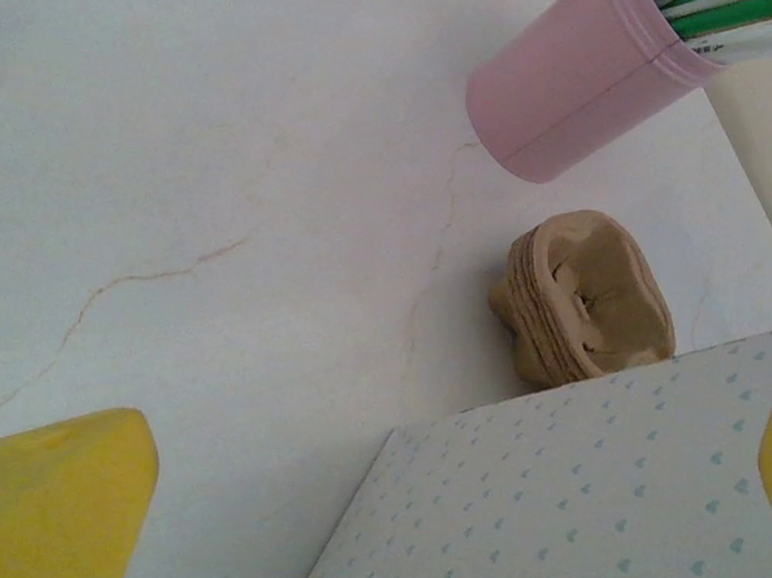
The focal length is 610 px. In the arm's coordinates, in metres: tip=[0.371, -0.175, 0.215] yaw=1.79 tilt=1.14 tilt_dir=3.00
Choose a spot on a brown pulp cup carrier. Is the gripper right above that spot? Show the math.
Brown pulp cup carrier: pixel (567, 320)
Going straight down, the gripper lands at: (139, 533)
Gap right in the image ≈ 0.170 m
Gap up in the image ≈ 0.101 m
Image right, in the arm's axes = (cos(yaw), sin(yaw)) = (cos(1.79), sin(1.79)) = (-0.217, 0.976)
Image up, in the arm's axes = (-sin(yaw), cos(yaw)) = (-0.976, -0.217)
Move = gap right × image right + gap up × image up = 0.170 × (-0.217, 0.976) + 0.101 × (-0.976, -0.217) = (-0.135, 0.144) m
Goal = tip + move = (0.371, -0.175) + (-0.135, 0.144) = (0.236, -0.031) m
Length of the move = √((-0.135)² + 0.144²) = 0.197 m
Lined up (within 0.02 m)? 0.197 ≥ 0.02, so no
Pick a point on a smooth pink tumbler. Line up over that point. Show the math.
Smooth pink tumbler: pixel (602, 61)
Going straight down, the gripper lands at: (139, 533)
Gap right in the image ≈ 0.174 m
Gap up in the image ≈ 0.254 m
Image right, in the arm's axes = (cos(yaw), sin(yaw)) = (cos(1.79), sin(1.79)) = (-0.217, 0.976)
Image up, in the arm's axes = (-sin(yaw), cos(yaw)) = (-0.976, -0.217)
Move = gap right × image right + gap up × image up = 0.174 × (-0.217, 0.976) + 0.254 × (-0.976, -0.217) = (-0.286, 0.115) m
Goal = tip + move = (0.371, -0.175) + (-0.286, 0.115) = (0.085, -0.060) m
Length of the move = √((-0.286)² + 0.115²) = 0.308 m
Lined up already (within 0.02 m)? 0.308 ≥ 0.02, so no
